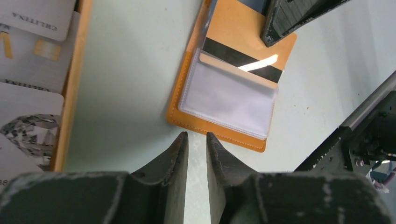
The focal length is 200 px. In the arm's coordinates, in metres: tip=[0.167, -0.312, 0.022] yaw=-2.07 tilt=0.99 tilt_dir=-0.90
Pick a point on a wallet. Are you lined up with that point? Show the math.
Wallet: at (229, 99)
Where the gripper would land if lowered vertically: (187, 135)
Error right in the image ≈ 0.033 m
Error up in the image ≈ 0.028 m
Image right, in the arm's axes = (cos(yaw), sin(yaw)) = (cos(-2.07), sin(-2.07)) = (-0.479, -0.878)
Image up, in the arm's axes = (-sin(yaw), cos(yaw)) = (0.878, -0.479)
Move = error right * image right + error up * image up = 0.033 * (-0.479, -0.878) + 0.028 * (0.878, -0.479) = (0.009, -0.042) m
Goal = tip + move = (0.167, -0.312) + (0.009, -0.042) = (0.176, -0.354) m
Length of the move = sqrt(0.009^2 + (-0.042)^2) = 0.043 m
Lined up (within 0.02 m)? 0.043 >= 0.02, so no
